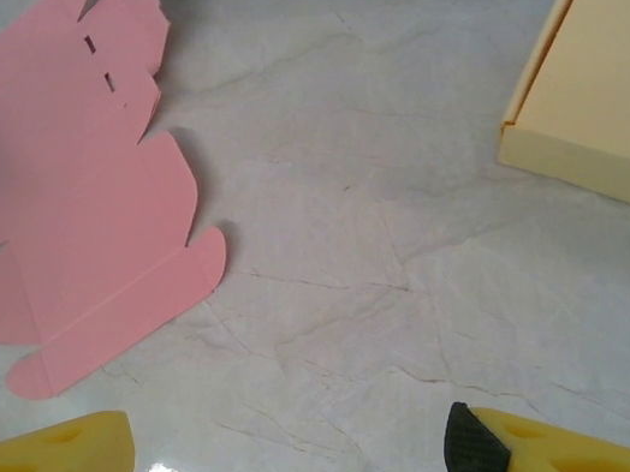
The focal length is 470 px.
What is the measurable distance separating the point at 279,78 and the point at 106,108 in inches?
6.06

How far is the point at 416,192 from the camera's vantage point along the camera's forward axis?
0.298m

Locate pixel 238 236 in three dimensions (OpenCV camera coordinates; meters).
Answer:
(-0.053, 0.000, 0.324)

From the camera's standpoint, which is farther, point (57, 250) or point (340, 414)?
point (57, 250)

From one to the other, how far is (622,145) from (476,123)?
0.278 ft

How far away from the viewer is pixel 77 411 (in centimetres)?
32.2

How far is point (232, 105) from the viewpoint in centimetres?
35.3

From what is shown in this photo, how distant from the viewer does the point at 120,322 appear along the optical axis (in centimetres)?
33.1

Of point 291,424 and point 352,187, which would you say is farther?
point 352,187

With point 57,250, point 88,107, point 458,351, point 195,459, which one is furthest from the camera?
point 88,107

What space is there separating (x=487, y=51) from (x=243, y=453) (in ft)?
0.969

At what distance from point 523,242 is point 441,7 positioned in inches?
6.61

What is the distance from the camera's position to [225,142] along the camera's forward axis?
0.346m

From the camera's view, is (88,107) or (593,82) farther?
(88,107)

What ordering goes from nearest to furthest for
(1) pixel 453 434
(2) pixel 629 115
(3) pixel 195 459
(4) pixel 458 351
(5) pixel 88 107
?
(1) pixel 453 434 → (2) pixel 629 115 → (4) pixel 458 351 → (3) pixel 195 459 → (5) pixel 88 107

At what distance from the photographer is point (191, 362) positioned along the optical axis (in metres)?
0.308

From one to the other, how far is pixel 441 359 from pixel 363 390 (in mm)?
48

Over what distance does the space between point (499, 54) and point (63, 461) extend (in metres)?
0.321

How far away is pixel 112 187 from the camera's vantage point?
1.196 feet

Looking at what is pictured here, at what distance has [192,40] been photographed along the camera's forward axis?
14.96 inches

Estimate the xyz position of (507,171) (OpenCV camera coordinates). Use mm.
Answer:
(113, -38, 287)

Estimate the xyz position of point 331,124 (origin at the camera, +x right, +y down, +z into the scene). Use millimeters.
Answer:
(11, -76, 327)

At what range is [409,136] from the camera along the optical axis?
0.309m
